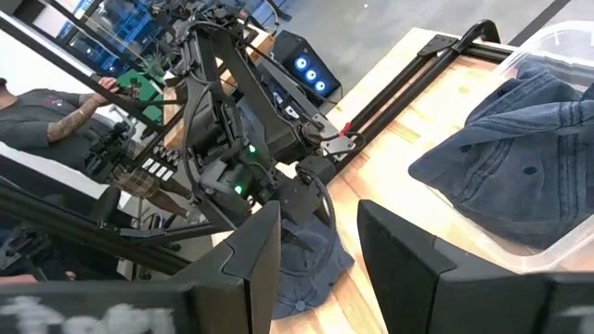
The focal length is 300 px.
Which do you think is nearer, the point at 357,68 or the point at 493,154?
the point at 493,154

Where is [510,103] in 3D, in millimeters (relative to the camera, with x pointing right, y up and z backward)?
(224, 64, -313)

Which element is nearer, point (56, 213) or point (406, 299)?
point (406, 299)

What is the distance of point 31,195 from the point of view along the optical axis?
46.8cm

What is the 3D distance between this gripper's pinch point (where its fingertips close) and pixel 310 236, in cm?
44.0

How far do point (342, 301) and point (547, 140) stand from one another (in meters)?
0.366

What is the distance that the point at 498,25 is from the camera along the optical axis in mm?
1696

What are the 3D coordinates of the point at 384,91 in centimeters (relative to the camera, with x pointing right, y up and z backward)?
(19.8, 16.4, -67.2)

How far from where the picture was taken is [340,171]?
65.7 centimetres

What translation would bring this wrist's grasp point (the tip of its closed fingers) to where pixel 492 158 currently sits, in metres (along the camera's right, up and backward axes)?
(0.166, 0.025, -0.159)

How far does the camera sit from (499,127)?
0.244 metres

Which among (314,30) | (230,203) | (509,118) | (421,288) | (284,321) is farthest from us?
(314,30)

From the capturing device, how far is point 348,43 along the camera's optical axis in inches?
104.80

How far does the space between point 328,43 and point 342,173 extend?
2.564 m

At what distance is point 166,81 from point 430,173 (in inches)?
87.44

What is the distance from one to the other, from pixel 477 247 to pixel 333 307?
238mm

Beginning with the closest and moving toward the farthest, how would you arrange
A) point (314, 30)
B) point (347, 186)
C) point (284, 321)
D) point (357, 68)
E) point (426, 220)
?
1. point (426, 220)
2. point (284, 321)
3. point (347, 186)
4. point (357, 68)
5. point (314, 30)

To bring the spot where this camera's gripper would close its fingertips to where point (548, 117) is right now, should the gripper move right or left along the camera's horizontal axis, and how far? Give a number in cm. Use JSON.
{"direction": "right", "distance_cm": 17.5}

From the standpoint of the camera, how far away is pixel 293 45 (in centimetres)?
209.0

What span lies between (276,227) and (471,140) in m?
0.243

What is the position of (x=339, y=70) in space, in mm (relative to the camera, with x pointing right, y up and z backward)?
(366, 796, -2536)

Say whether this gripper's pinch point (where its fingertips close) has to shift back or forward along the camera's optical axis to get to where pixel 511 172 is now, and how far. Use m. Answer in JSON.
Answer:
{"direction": "forward", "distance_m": 0.158}

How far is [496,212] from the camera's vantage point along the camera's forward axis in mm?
296

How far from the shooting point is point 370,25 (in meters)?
2.598

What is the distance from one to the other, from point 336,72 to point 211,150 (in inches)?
90.13

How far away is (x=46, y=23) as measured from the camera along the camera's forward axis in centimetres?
395.5

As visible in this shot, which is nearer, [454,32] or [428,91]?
[428,91]
